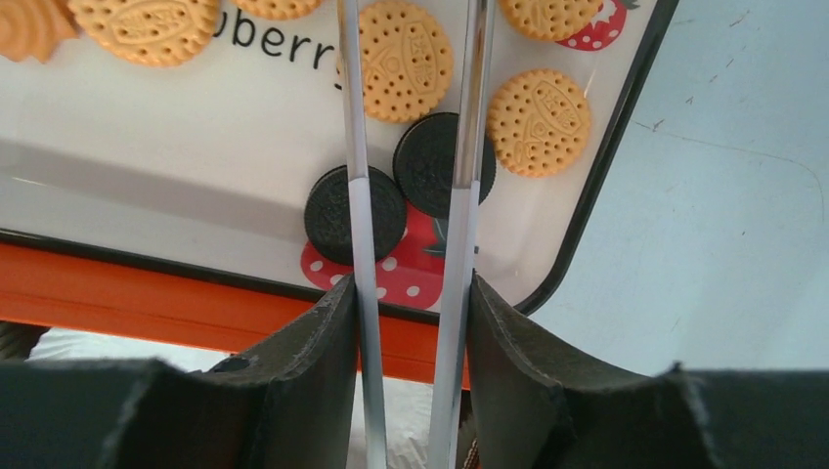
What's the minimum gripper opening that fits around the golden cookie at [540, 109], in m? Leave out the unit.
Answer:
0.047
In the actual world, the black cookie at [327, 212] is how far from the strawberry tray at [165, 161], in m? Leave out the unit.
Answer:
0.071
